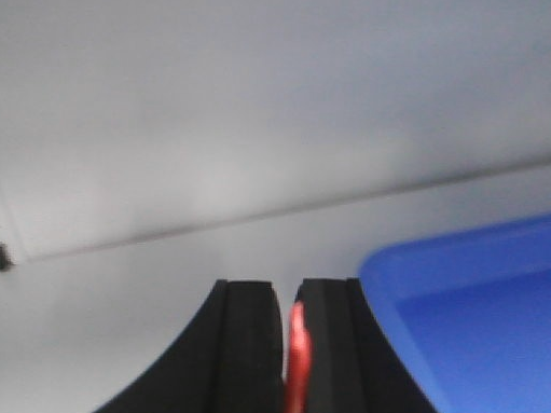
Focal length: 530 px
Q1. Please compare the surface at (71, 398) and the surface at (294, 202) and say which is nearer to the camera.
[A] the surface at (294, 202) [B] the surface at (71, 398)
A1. [B] the surface at (71, 398)

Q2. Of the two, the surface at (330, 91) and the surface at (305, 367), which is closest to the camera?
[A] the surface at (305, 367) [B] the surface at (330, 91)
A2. [A] the surface at (305, 367)

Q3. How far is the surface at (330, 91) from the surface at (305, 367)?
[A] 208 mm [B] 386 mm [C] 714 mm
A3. [B] 386 mm

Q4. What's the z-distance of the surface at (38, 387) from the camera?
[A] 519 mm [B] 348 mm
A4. [B] 348 mm

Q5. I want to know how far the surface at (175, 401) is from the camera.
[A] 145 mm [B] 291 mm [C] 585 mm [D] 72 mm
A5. [D] 72 mm

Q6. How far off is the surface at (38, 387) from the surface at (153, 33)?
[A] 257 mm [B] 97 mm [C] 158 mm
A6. [A] 257 mm

